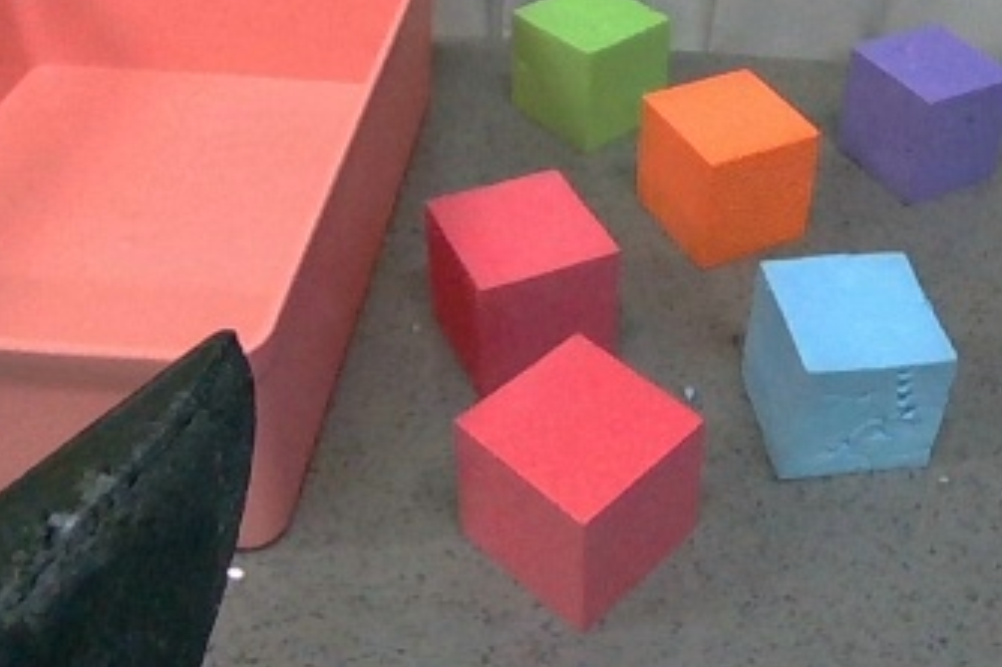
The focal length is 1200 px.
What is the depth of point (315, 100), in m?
0.653
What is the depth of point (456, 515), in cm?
42.6
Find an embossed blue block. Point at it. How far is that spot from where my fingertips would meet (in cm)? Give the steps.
Where the fingertips would meet: at (753, 378), depth ≈ 10.2 cm
Embossed blue block: at (850, 360), depth ≈ 42.2 cm
Ahead = object depth - fingertip depth = 42.2 - 10.2 = 32.0 cm
Right of the fingertips ≈ 6.7 cm
Down from the fingertips ≈ 5.2 cm
Total distance = √(ahead² + right² + down²) = √(32.0² + 6.7² + 5.2²) = 33.1 cm
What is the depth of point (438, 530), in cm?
42.0
